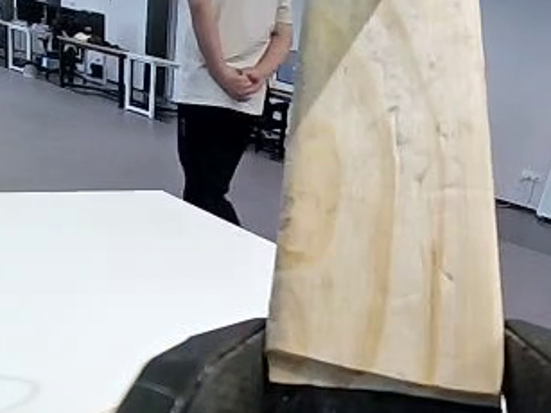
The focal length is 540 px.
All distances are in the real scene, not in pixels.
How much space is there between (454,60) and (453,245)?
3.5 cm

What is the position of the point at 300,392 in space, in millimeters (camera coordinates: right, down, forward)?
(4, 32, 91)

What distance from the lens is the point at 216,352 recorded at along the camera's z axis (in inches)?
3.26

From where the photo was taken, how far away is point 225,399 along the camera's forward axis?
80 millimetres

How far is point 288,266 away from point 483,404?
4.2 cm

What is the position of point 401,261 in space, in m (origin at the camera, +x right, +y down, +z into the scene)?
(0.022, 0.009, 0.094)

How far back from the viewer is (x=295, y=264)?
0.097m

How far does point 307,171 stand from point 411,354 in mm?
38

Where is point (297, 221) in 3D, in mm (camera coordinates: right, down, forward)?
(4, 3, 100)

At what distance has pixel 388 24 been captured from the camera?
10.6cm

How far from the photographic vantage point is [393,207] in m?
0.097

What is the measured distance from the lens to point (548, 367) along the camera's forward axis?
2.79 inches

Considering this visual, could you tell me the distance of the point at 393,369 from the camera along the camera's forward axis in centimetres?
8.8

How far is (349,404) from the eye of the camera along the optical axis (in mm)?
88

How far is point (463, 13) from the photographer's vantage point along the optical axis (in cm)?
10.5

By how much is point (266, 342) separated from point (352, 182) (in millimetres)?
33
